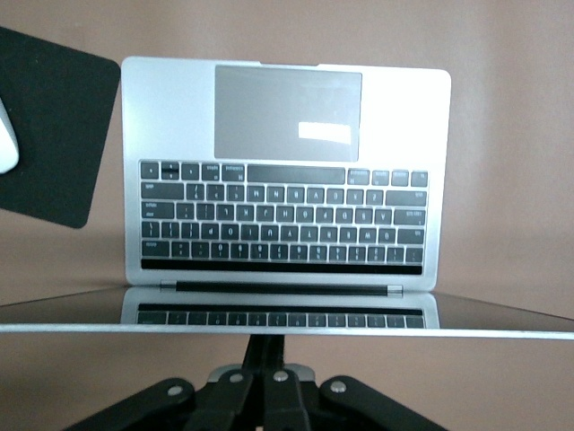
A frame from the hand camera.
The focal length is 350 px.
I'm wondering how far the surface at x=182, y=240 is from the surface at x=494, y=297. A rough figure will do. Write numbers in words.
thirty-two centimetres
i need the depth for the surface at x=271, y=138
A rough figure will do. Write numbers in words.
thirty-two centimetres
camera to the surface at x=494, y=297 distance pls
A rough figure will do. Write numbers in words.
thirty-five centimetres
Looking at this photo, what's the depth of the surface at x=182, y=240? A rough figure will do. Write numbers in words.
thirty-three centimetres
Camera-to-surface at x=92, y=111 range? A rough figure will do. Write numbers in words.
thirty-two centimetres
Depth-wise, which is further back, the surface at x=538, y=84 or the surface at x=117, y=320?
the surface at x=538, y=84
